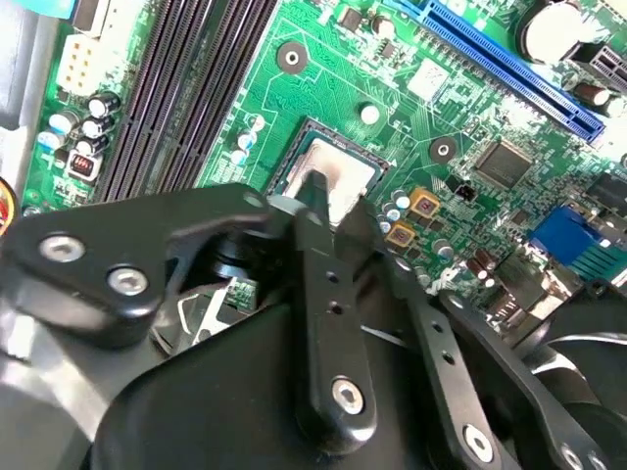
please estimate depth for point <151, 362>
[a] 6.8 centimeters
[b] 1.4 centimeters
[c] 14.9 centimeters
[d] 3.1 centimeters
a
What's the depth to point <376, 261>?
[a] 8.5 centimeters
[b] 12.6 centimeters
b
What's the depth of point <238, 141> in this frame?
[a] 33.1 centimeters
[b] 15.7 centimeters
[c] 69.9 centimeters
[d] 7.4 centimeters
b
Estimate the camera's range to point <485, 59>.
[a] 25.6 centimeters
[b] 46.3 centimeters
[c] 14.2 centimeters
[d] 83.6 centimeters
c
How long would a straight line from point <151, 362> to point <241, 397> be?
1.9 centimeters
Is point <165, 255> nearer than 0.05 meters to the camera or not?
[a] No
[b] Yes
a
